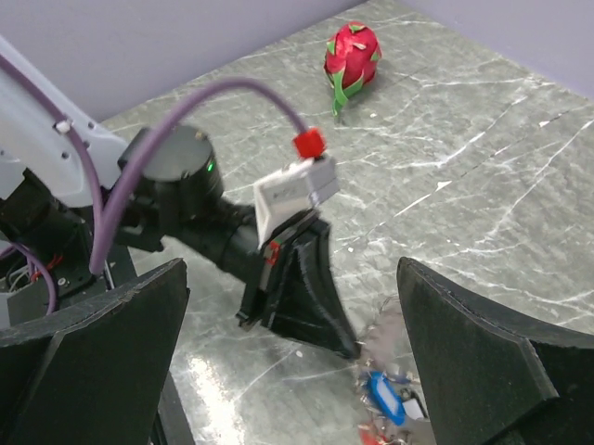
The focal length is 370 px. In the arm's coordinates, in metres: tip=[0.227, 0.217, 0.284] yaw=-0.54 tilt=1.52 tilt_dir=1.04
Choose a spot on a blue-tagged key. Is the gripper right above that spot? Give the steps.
Blue-tagged key: pixel (385, 396)
Where the gripper would land: (338, 399)
Offset right in the picture ≈ 0.046 m
Offset up in the picture ≈ -0.001 m
Picture right, in the arm's axes = (cos(yaw), sin(yaw)) = (cos(-0.54), sin(-0.54)) = (0.858, -0.514)
Picture up, in the arm's axes = (-sin(yaw), cos(yaw)) = (0.514, 0.858)
Move = offset right · picture right + offset up · picture up = 0.046 · (0.858, -0.514) + (-0.001) · (0.514, 0.858) = (0.039, -0.025) m
Goal = tip + move = (0.227, 0.217) + (0.039, -0.025) = (0.266, 0.192) m
Length of the move = √(0.039² + (-0.025)²) = 0.046 m
Lined up (within 0.02 m)? 0.046 ≥ 0.02, so no
